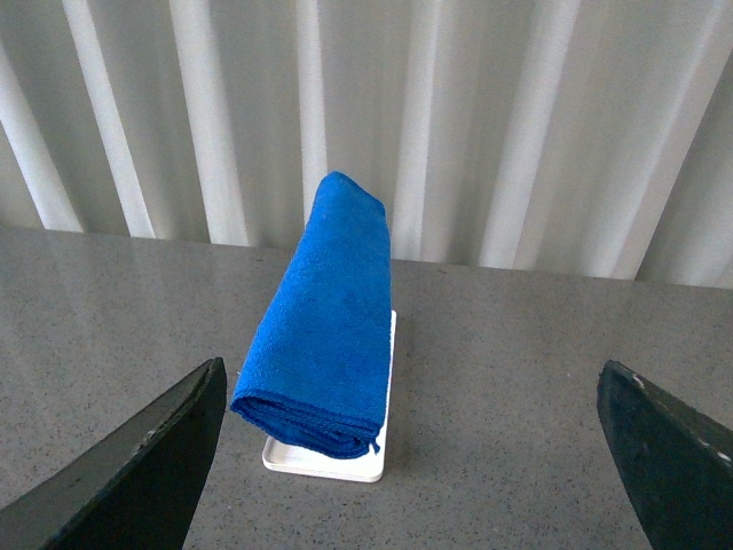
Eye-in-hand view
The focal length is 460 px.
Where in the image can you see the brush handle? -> No brush handle in view
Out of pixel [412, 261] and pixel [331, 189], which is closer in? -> Pixel [331, 189]
